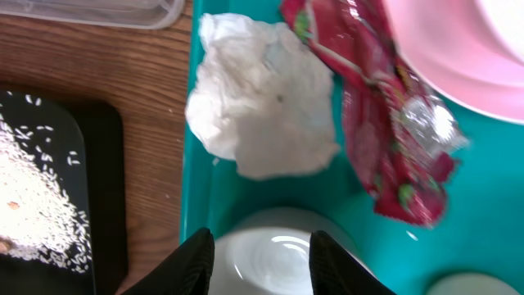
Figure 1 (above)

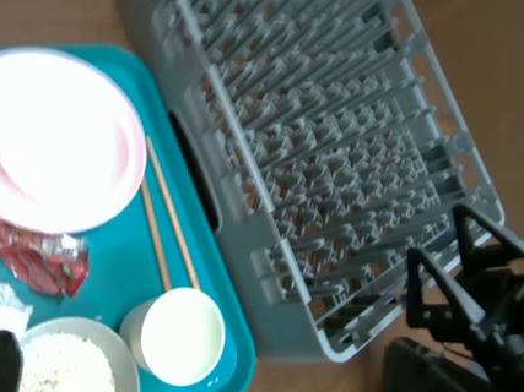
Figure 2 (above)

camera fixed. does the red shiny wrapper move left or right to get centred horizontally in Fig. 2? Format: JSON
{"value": "right"}
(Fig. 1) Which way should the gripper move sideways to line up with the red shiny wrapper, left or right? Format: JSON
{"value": "right"}
